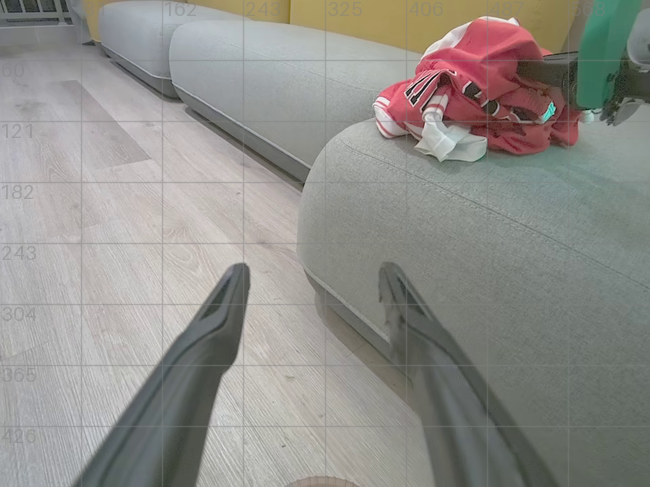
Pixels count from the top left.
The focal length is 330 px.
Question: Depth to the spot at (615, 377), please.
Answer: It's about 279mm away.

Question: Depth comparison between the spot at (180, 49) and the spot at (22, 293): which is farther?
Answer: It's the spot at (180, 49).

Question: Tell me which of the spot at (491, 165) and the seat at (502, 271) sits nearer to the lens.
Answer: The seat at (502, 271) is closer.

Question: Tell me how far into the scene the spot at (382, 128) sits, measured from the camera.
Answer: 441mm or so.

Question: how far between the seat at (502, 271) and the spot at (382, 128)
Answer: That's roughly 238mm.

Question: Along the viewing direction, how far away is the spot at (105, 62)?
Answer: It's roughly 2119mm from the lens.

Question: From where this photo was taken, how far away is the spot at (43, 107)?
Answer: Roughly 1375mm.

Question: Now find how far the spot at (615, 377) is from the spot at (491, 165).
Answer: ~236mm

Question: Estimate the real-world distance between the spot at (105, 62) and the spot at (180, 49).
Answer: roughly 1274mm

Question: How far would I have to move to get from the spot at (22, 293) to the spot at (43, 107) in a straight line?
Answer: Straight line: 1237mm.

